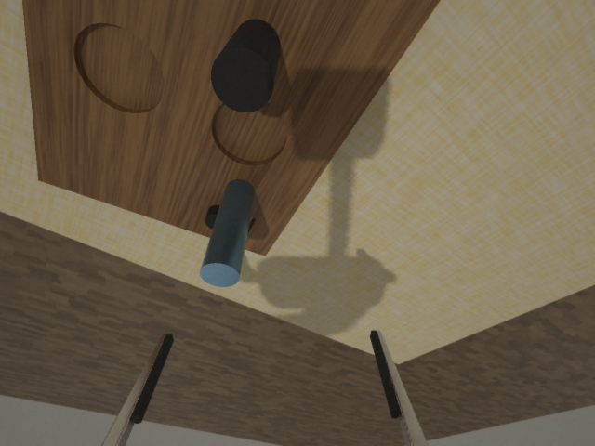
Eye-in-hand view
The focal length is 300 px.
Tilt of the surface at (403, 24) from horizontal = 0°
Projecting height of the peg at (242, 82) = 2 inches
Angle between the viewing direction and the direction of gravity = 43°
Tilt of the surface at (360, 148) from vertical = 90°
